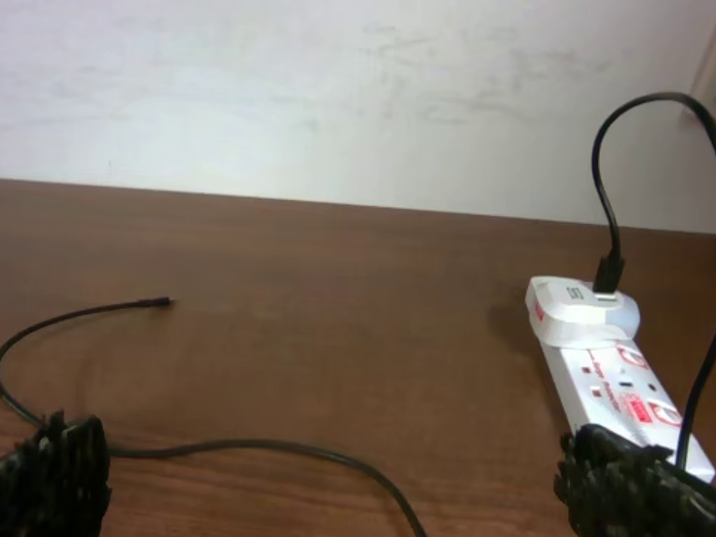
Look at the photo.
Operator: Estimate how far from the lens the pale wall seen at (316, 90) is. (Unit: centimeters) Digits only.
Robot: 55.7
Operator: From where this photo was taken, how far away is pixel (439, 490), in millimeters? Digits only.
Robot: 277
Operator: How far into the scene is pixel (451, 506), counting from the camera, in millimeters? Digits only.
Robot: 269
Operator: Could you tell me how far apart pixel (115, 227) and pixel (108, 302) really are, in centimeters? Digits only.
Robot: 15.2
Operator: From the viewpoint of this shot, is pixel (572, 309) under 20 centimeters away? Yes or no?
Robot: no
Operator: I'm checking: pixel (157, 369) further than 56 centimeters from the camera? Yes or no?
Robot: no
